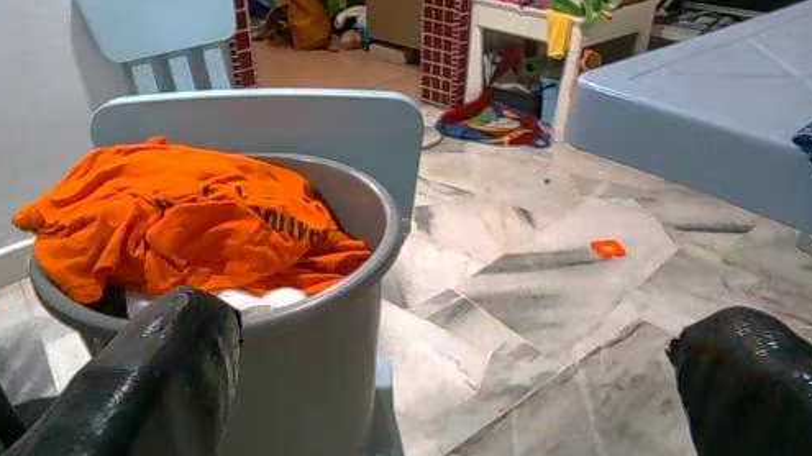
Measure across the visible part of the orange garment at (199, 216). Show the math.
True size ≈ 27.9 cm
Endpoints: (17, 225), (328, 211)
Size in the image = √((328 - 17)² + (225 - 211)²) = 311 px
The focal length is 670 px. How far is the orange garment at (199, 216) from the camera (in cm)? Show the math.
Depth = focal length × true size / size in the image = 670 × 27.9 / 311 = 60.1 cm
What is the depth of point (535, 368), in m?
1.361
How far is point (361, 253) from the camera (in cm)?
62.8
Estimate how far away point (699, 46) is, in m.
0.501
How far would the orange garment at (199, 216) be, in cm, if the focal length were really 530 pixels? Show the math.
Depth = focal length × true size / size in the image = 530 × 27.9 / 311 = 47.5 cm
